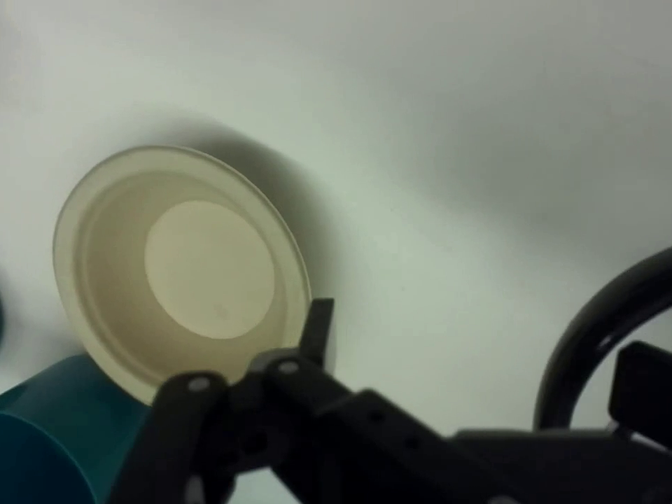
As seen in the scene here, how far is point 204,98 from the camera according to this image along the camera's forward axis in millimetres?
294

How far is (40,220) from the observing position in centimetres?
35.3

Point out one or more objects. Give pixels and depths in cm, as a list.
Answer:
- cream bowl (206,270): 32.1 cm

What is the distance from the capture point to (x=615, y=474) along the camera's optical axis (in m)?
0.084

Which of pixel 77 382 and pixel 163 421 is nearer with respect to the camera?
pixel 163 421

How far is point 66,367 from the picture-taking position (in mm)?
344

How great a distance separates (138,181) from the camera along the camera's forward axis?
287mm

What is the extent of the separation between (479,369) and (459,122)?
13.8 cm

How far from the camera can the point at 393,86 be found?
10.27 inches

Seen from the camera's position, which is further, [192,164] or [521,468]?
[192,164]

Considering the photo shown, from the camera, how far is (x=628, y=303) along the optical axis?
0.476 ft

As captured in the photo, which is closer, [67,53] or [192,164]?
[192,164]

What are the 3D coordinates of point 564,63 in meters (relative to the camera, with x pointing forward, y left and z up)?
(0.234, -0.107, 0.088)

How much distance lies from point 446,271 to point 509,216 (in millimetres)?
45

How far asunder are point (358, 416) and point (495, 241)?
19.4cm

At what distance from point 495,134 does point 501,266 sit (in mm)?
69

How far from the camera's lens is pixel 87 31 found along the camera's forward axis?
30.5 cm

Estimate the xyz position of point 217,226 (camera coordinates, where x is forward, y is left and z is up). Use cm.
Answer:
(31.1, 7.0, 1.5)
